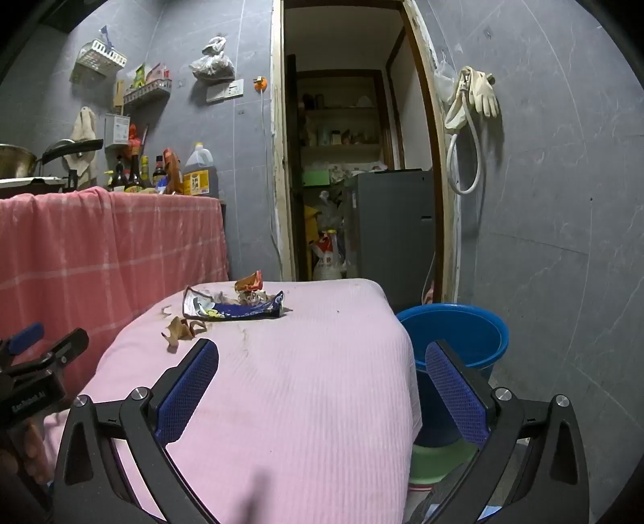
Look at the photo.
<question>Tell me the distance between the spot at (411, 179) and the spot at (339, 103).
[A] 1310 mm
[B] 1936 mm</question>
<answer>A</answer>
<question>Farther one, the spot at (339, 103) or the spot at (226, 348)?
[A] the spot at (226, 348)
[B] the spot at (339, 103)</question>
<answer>B</answer>
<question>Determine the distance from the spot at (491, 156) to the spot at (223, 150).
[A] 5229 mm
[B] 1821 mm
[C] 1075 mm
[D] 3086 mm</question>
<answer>C</answer>
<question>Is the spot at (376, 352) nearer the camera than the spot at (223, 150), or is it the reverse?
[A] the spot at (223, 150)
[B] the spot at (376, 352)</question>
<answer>B</answer>
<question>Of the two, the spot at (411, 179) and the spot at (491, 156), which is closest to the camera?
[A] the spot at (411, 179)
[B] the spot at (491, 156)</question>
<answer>B</answer>
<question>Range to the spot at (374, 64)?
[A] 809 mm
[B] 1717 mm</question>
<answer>B</answer>
